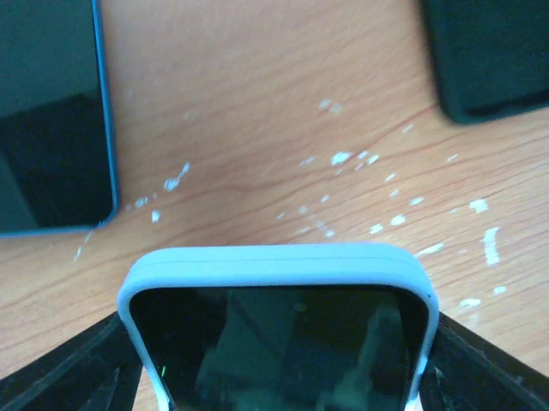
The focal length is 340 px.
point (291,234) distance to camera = 16cm
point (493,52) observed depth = 17cm
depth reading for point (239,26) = 15cm
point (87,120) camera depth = 14cm
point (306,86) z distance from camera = 16cm
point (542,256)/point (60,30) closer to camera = point (60,30)
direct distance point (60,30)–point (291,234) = 13cm
